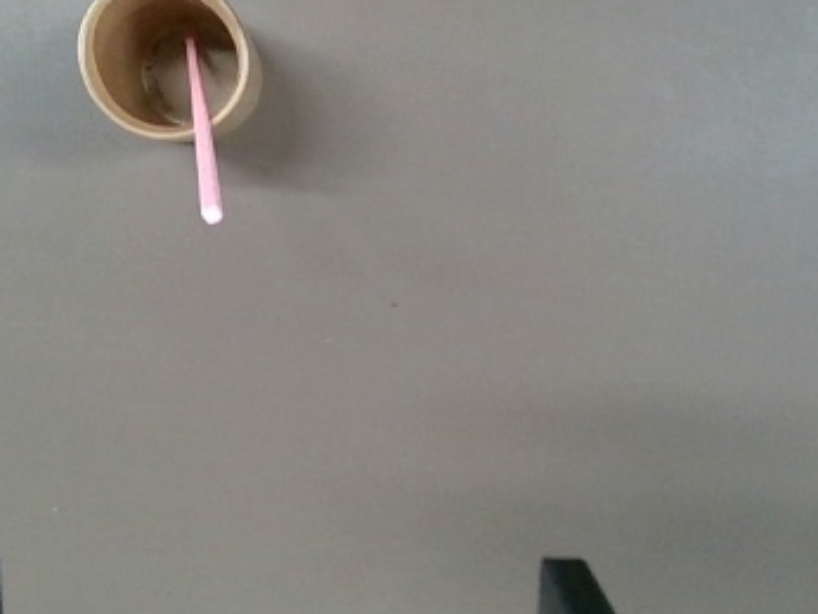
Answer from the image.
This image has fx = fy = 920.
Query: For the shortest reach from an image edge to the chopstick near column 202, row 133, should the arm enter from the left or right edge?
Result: left
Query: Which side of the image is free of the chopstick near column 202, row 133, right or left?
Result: right
